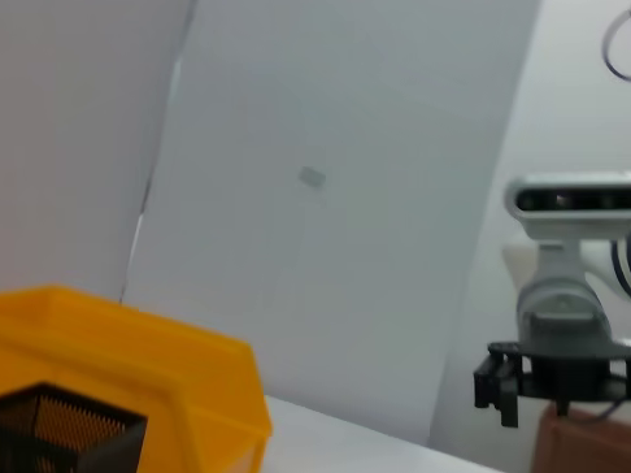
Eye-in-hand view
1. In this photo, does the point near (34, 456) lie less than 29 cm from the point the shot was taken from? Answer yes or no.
No
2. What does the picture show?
A yellow-orange bin and a black mesh object are on the left, with a robot arm and its black gripper on the right, in front of white panels.
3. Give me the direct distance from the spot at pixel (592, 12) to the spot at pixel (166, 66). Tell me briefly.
162.8 cm
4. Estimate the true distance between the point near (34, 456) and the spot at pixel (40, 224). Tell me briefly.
approx 45.9 cm
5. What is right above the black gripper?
A light-coloured bar with a dark front, which looks like a camera, is above the gripper.
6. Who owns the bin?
The photo can't tell me who owns it.
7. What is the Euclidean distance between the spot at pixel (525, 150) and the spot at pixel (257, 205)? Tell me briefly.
Roughly 186.0 cm in a straight line.
